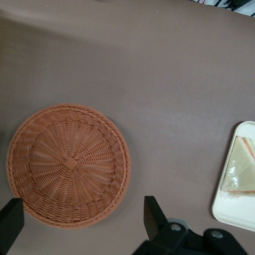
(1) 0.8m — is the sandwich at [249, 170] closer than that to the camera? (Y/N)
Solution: Y.
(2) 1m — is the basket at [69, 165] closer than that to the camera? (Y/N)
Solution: Y.
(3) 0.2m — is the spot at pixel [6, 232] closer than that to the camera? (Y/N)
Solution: Y.
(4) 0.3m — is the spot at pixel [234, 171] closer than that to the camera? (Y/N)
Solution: N.
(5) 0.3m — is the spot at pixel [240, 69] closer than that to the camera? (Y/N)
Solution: N.
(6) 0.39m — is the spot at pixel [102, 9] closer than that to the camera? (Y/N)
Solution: N.
